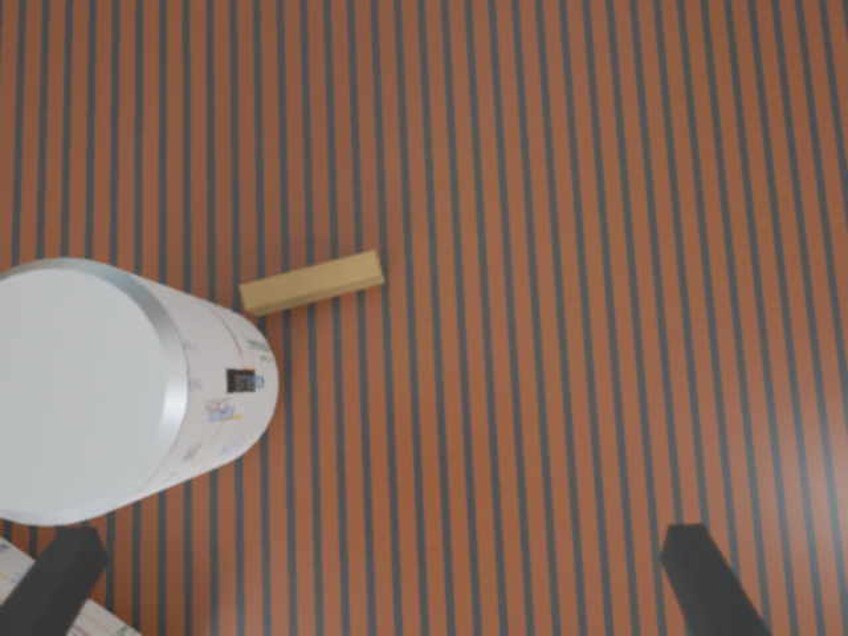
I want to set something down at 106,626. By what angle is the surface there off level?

90 deg.

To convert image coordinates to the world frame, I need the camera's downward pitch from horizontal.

84 deg.

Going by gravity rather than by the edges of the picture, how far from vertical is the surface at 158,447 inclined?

46 deg.

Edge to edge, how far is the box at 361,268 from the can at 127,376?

0.4 cm.

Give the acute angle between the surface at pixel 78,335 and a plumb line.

90 deg.

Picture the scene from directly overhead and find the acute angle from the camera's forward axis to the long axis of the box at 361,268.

78 deg.

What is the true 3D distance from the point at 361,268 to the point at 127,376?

11.2 cm.

